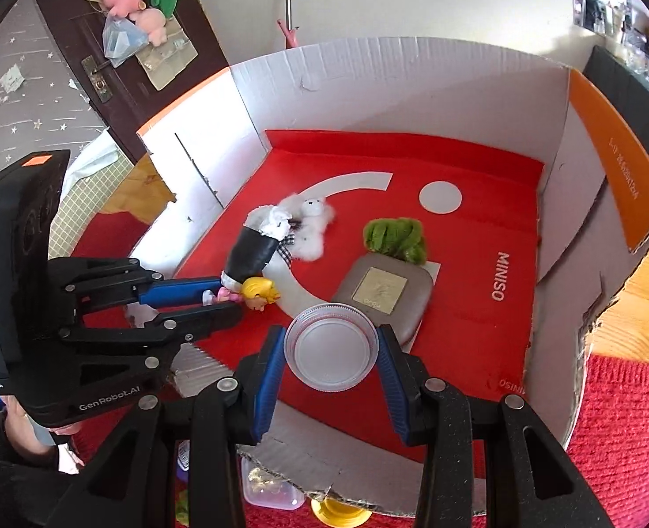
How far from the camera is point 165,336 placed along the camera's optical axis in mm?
114

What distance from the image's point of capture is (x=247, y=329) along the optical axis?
0.164 metres

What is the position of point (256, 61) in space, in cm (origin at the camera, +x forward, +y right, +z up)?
(18.2, -6.0, 17.4)

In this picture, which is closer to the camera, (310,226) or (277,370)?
(277,370)

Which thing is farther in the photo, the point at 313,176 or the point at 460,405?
the point at 313,176

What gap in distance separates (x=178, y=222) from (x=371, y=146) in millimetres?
176

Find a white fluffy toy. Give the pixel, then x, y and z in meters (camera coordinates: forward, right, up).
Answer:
(311, 229), at (0.183, -0.009, 0.024)

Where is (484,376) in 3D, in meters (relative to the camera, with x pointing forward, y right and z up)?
(0.110, 0.080, -0.056)

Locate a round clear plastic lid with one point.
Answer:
[331, 350]

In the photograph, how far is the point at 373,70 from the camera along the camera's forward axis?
0.159 metres

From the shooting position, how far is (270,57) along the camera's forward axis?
176mm

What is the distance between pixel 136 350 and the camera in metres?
0.104

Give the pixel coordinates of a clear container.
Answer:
(271, 494)

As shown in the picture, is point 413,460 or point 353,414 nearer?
point 413,460

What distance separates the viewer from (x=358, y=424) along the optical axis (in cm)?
11.5

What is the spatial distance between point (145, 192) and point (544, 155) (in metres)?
0.483

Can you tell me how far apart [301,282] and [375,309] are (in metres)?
0.060

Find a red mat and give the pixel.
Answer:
(618, 423)

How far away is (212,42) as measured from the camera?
1.063 m

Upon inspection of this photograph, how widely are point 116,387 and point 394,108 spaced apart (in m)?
0.240

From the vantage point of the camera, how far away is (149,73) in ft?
2.734
